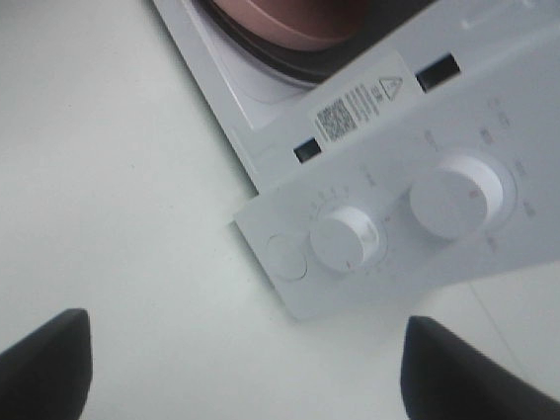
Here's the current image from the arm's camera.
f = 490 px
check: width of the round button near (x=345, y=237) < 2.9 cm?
No
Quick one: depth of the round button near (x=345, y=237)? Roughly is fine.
About 28 cm
